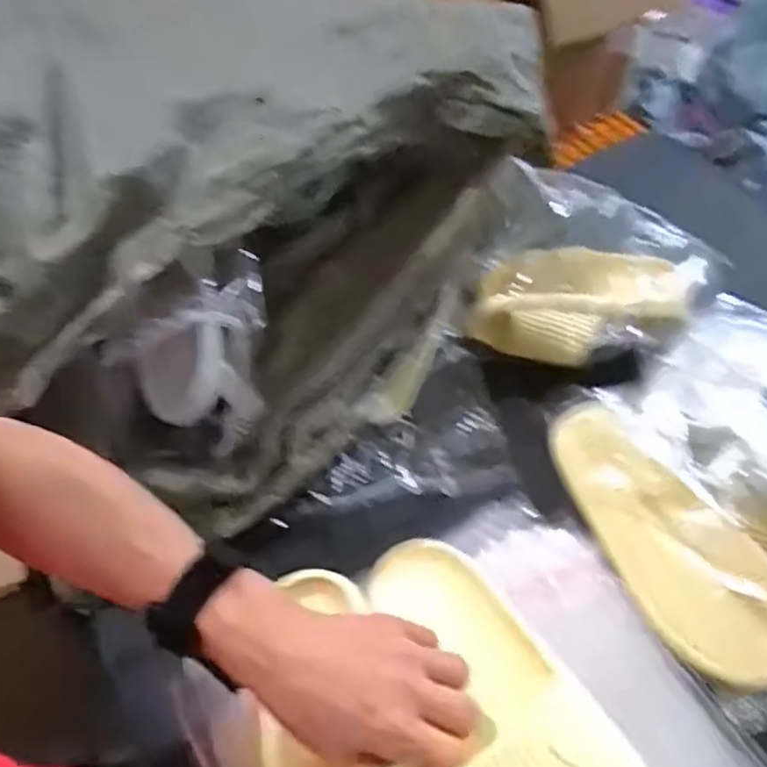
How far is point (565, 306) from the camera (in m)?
0.65
